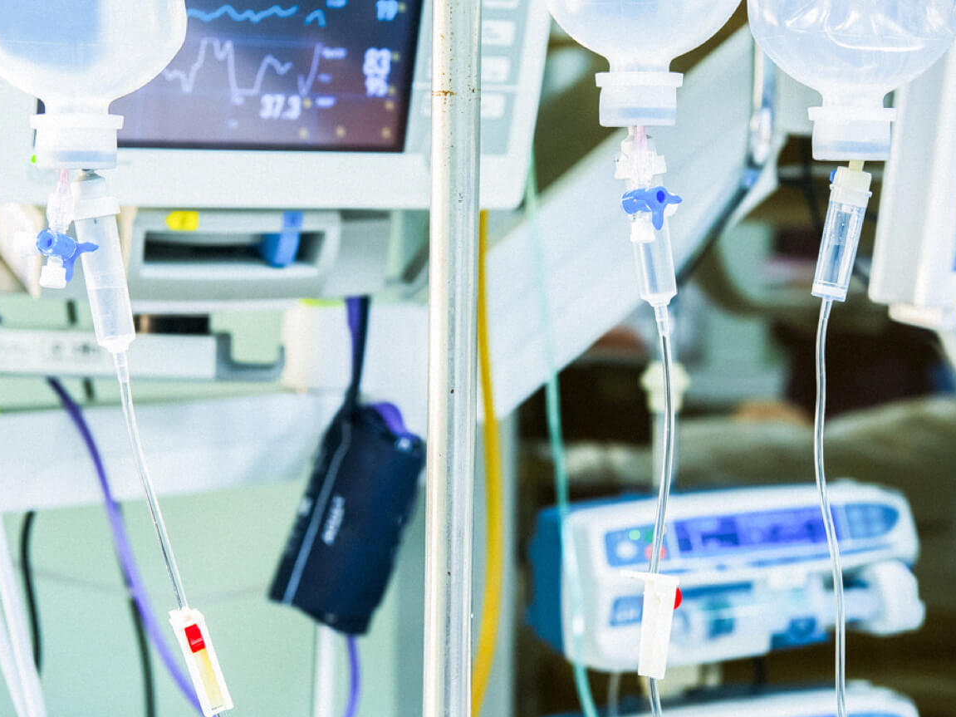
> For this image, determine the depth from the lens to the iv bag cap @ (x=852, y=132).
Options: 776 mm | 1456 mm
776 mm
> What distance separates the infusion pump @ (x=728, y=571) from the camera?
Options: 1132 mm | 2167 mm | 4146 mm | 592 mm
1132 mm
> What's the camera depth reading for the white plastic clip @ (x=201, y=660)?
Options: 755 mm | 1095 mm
755 mm
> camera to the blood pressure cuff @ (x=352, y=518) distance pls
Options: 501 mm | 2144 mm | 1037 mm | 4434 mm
1037 mm
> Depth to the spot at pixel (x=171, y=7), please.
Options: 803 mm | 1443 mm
803 mm
